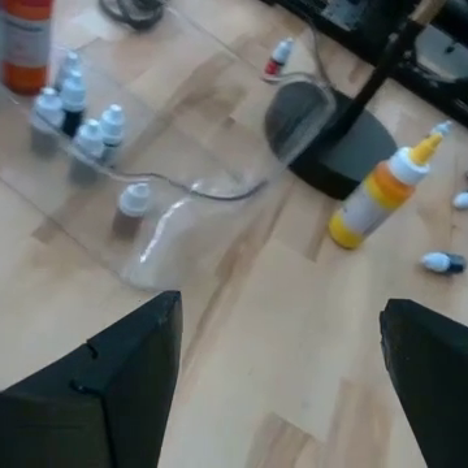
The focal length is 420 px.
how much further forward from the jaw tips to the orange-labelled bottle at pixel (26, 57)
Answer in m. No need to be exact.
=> 0.22 metres
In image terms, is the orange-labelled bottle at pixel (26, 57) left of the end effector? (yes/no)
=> Yes
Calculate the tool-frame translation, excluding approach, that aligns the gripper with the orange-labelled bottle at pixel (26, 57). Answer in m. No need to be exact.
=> 0.17 metres left; 0.07 metres up
